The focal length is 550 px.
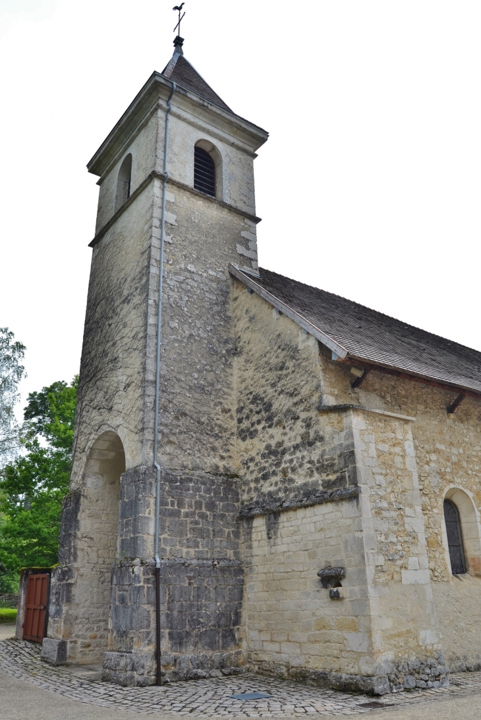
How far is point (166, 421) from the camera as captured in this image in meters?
9.10

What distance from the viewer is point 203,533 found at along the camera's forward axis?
8.84 metres

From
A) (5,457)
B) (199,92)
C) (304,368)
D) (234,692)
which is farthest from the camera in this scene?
(5,457)

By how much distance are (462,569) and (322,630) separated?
2.96m

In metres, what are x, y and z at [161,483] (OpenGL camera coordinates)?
(-1.23, -1.92, -8.55)

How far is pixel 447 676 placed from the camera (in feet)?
23.5

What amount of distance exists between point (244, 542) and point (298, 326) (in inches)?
147

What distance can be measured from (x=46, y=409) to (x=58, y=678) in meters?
16.7

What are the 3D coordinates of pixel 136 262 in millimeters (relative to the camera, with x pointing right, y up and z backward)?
(-2035, 1893, -10703)

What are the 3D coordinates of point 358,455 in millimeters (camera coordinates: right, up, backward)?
(1614, -1307, -7539)

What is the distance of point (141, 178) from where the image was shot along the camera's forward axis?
11.7m

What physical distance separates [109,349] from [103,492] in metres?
2.75

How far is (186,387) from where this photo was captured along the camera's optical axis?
9664 millimetres

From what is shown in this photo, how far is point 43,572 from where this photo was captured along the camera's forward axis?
12148 millimetres

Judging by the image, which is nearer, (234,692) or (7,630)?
(234,692)

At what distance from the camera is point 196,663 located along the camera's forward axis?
7988 mm

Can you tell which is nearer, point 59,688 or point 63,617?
point 59,688

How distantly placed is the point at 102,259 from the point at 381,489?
8132 millimetres

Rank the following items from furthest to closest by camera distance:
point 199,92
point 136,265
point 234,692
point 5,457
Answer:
1. point 5,457
2. point 199,92
3. point 136,265
4. point 234,692

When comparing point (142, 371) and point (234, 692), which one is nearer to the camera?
point (234, 692)

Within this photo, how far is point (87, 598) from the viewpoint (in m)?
9.73

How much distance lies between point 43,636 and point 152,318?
6.84 meters

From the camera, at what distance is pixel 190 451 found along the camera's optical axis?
925 centimetres
